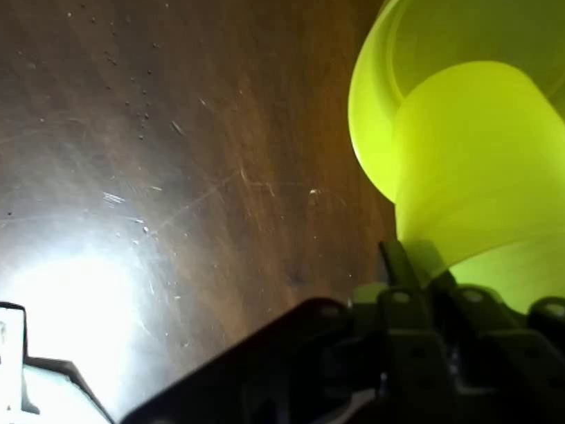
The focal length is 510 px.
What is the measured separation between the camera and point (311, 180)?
0.862ft

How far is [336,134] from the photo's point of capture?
243mm

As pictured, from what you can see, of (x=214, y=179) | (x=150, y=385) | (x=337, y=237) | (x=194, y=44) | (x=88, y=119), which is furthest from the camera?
(x=150, y=385)

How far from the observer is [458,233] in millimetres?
139

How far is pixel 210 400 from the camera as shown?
92 mm

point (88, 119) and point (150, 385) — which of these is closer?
point (88, 119)

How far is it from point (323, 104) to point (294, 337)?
0.15 meters

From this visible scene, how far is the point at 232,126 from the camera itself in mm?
243

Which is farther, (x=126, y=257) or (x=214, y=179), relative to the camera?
(x=126, y=257)

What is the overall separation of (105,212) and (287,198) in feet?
0.33

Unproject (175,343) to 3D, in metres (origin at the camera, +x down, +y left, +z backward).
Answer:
(0.093, 0.075, -0.365)

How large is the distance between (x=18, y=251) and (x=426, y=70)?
248 millimetres

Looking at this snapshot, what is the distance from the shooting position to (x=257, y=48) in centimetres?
21.7

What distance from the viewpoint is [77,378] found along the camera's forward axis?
399mm

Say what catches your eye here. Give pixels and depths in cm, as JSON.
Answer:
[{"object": "table", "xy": [182, 173], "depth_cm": 26.3}, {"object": "yellow cup", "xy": [494, 166], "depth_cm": 14.6}]

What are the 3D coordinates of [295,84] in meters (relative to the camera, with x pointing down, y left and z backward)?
(-0.057, -0.006, -0.227)

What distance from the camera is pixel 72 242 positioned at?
0.30 metres
